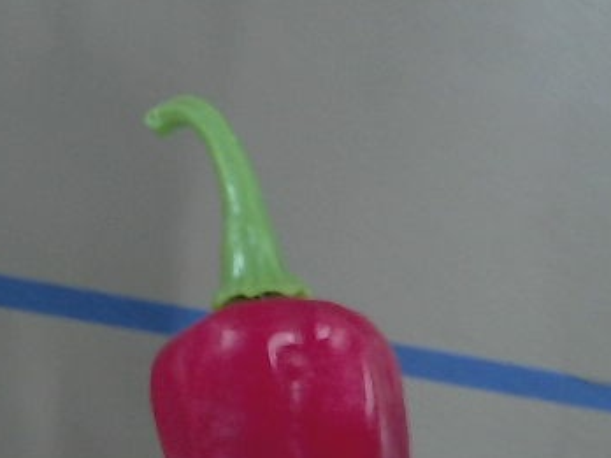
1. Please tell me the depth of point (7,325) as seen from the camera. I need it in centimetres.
~24 cm
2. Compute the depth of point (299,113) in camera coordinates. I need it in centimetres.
~26 cm
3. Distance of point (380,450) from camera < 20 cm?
yes
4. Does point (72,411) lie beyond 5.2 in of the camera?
yes
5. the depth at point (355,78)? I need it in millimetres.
~262 mm
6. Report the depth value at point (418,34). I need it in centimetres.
~27 cm
